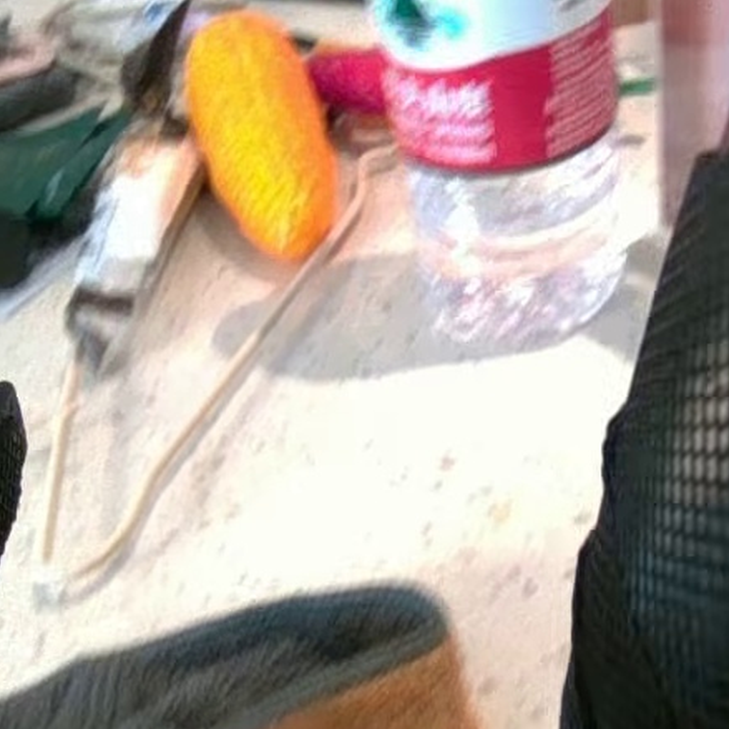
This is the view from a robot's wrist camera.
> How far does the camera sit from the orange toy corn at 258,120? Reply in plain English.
The distance between the lens and the orange toy corn at 258,120 is 39.3 centimeters.
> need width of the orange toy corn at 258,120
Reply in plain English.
Measured across, the orange toy corn at 258,120 comes to 4.7 centimeters.
